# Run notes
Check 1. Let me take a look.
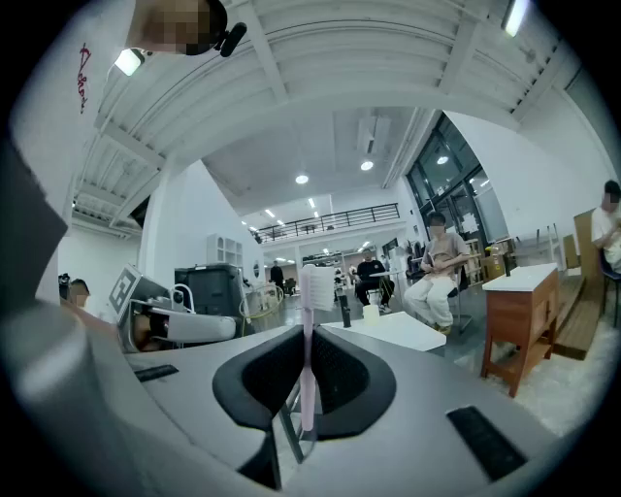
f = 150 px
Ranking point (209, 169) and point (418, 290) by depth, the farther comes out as point (209, 169).
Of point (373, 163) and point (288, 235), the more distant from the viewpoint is point (288, 235).
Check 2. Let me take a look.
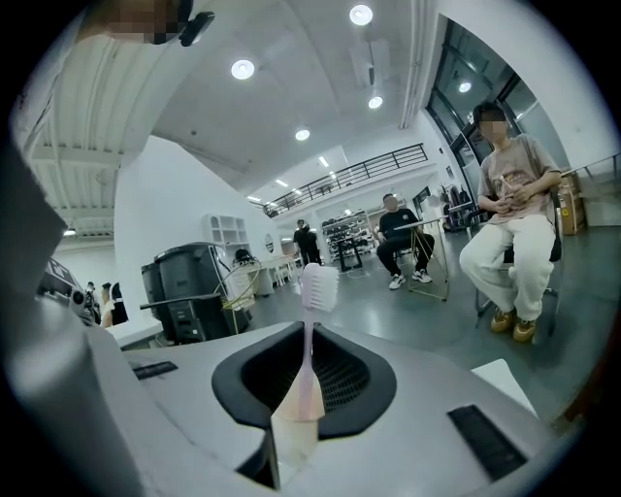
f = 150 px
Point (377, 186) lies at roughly 4.89 metres from the camera.
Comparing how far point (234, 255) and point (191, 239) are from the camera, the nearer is point (191, 239).
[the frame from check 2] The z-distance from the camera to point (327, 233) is 5.76 metres.
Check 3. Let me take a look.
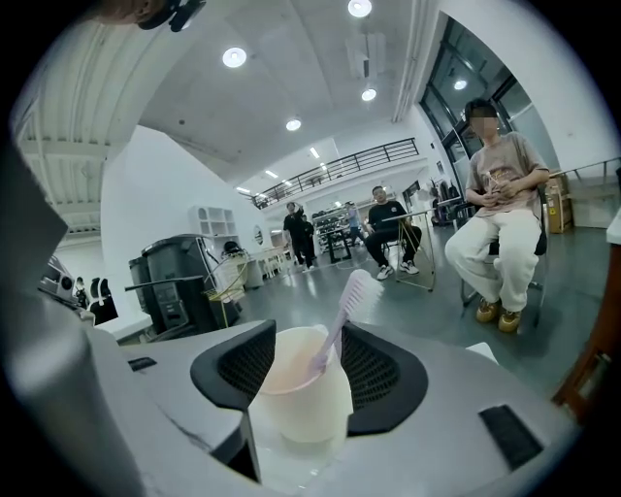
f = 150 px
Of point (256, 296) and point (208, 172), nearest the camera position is point (256, 296).
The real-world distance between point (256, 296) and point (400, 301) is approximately 2.09 metres.
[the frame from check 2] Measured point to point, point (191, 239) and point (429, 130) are 7.23 metres apart.
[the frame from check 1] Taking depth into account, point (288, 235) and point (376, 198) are 4.73 metres apart.
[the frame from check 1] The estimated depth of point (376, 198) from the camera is 6.54 metres.
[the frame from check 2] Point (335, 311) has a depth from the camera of 1.40 metres.
